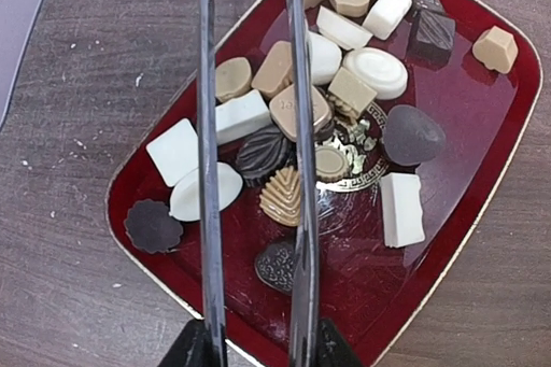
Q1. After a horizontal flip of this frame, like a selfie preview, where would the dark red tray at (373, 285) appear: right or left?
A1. left

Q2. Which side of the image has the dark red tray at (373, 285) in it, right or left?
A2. right

